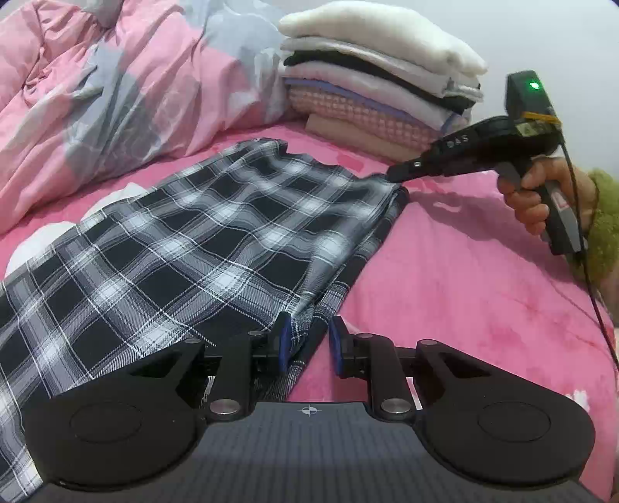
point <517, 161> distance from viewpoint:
0.202 m
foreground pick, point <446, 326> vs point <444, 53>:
point <446, 326>
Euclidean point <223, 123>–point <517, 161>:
0.389 m
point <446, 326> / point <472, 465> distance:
0.144 m
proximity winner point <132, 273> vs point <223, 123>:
point <132, 273>
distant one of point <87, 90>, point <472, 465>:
point <87, 90>
